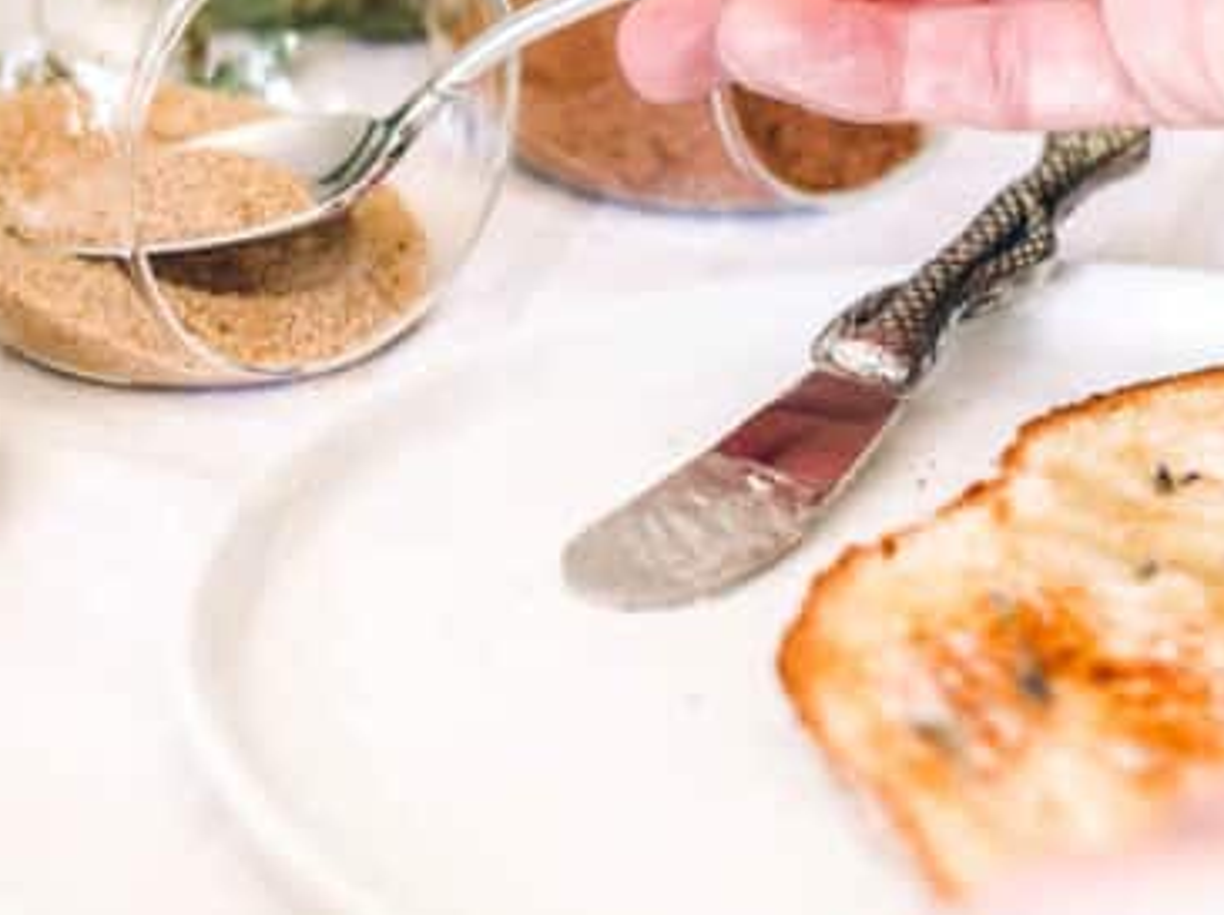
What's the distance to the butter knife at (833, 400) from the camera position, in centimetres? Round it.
50 centimeters
